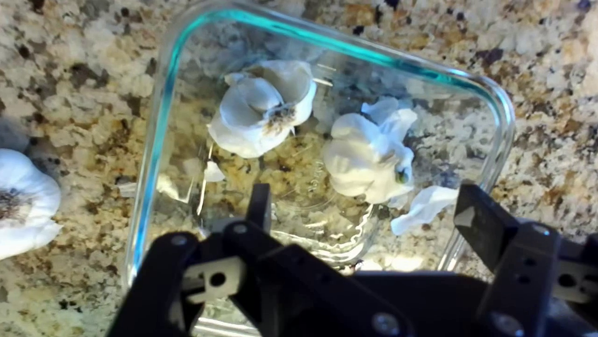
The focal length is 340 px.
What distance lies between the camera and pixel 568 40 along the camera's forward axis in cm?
21.1

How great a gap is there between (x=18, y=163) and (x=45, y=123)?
0.03 m

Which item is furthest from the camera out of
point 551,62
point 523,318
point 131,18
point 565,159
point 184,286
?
point 565,159

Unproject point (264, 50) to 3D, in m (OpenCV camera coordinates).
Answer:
(-0.021, -0.069, 0.200)

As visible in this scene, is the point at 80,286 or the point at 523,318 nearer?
the point at 523,318

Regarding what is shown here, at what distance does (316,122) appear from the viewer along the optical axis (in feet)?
0.71

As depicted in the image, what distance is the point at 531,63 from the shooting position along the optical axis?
213mm

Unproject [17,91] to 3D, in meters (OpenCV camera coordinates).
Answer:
(-0.165, -0.046, 0.200)

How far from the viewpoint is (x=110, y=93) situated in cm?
20.3

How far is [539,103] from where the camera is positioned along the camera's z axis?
221mm

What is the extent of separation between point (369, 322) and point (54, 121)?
22.0cm

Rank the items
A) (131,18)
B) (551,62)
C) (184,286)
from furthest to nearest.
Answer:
(551,62) > (131,18) > (184,286)

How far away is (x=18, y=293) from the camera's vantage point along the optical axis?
23.9 centimetres

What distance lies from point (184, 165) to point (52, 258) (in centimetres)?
11.4

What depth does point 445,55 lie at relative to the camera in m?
0.21

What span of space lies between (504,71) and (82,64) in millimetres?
253

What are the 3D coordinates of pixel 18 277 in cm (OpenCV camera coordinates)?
(-19.4, 7.4, 23.5)

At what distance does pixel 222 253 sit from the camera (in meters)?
0.11

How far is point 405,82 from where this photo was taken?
0.693 ft

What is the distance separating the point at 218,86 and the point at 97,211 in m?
0.12

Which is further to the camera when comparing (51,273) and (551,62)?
(51,273)

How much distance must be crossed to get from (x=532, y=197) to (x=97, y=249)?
0.993ft

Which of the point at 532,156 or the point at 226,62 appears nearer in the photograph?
the point at 226,62
